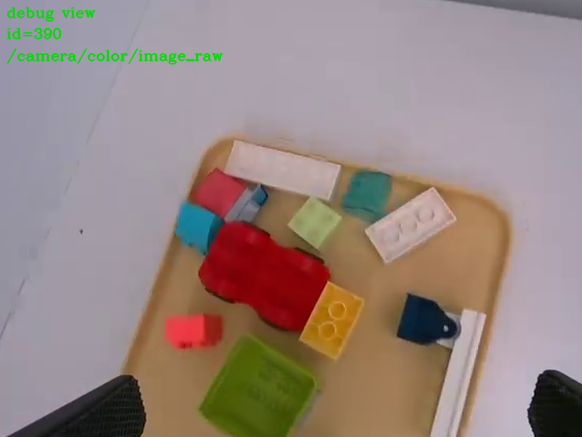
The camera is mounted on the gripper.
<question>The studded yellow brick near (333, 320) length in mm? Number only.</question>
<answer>48</answer>
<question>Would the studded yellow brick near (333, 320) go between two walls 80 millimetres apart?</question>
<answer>yep</answer>
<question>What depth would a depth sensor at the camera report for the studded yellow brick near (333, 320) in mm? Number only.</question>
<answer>300</answer>
